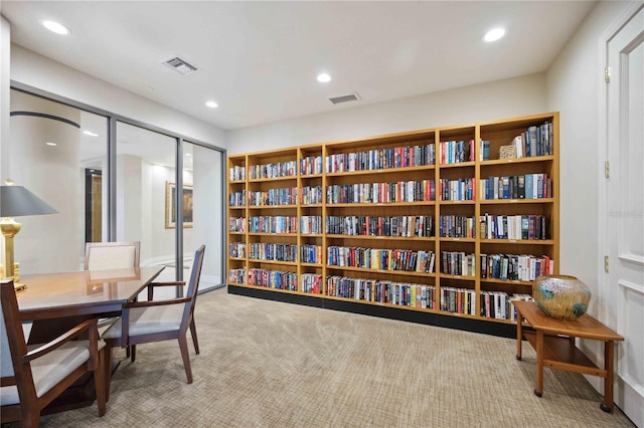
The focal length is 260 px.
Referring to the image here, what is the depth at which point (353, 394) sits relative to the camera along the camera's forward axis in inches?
71.6

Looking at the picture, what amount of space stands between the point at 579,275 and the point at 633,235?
70 cm

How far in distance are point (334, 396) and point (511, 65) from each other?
3393 millimetres

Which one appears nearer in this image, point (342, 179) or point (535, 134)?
point (535, 134)

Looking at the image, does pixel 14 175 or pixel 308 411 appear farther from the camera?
pixel 14 175

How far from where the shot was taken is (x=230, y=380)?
6.45ft

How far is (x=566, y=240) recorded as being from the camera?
2.31 metres

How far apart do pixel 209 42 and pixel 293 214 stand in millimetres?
2362

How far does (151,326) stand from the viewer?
73.2 inches

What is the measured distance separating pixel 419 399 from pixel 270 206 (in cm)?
295

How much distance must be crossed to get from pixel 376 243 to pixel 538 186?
1.83m

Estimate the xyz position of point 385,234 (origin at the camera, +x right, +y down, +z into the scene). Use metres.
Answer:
(0.79, 0.26, 3.20)

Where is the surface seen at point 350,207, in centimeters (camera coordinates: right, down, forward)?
(40, -9, 362)

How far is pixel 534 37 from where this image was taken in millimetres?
2168

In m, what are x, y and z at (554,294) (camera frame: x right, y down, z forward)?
(1.64, 0.57, 1.81)

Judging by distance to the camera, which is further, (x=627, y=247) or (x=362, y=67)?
(x=362, y=67)

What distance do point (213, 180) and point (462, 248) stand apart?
400 cm

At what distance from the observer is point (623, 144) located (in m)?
1.64

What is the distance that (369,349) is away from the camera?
2445mm

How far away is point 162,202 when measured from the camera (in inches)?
150

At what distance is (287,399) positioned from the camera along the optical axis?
1.77 metres

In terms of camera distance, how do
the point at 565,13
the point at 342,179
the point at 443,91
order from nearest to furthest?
the point at 565,13
the point at 443,91
the point at 342,179

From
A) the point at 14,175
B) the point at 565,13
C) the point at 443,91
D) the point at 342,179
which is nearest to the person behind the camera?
the point at 565,13
